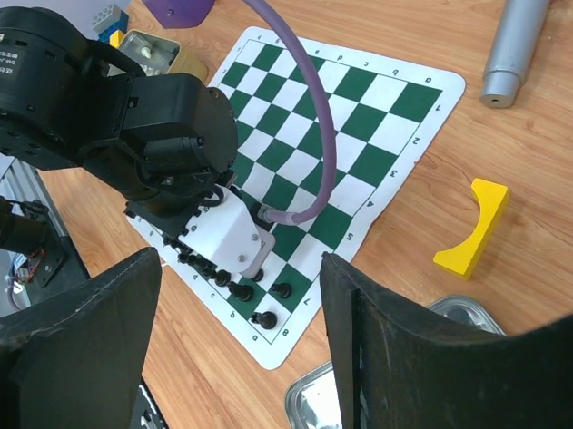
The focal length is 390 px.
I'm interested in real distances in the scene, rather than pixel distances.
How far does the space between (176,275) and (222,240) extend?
196mm

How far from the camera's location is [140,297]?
11.9cm

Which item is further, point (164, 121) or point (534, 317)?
point (534, 317)

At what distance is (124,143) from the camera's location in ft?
0.750

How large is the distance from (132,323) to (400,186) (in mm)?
306

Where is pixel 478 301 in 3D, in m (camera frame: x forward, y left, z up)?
(0.311, -0.146, -0.067)

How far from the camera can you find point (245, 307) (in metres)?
0.409

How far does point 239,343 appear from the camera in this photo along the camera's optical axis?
400 mm

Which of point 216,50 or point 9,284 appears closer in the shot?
point 216,50

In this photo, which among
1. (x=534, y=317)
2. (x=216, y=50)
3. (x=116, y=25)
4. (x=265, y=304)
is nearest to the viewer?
(x=534, y=317)

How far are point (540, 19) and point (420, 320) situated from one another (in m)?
0.364

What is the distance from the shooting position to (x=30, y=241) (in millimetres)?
615

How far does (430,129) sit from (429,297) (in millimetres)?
155

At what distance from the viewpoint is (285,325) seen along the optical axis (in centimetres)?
38.1

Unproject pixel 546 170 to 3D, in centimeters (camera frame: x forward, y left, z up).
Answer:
(31.8, -20.1, 3.4)

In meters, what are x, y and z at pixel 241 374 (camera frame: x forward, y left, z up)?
(0.388, 0.046, -0.160)

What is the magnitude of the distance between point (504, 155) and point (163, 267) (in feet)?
1.276

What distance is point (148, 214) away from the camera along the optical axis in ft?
1.135

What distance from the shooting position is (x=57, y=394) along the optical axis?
2.75 inches

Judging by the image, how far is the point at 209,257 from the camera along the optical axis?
310 mm

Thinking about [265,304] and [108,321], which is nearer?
[108,321]

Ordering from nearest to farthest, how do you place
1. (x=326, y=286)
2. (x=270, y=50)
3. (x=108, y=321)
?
(x=108, y=321), (x=326, y=286), (x=270, y=50)

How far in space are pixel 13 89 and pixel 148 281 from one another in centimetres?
14.4
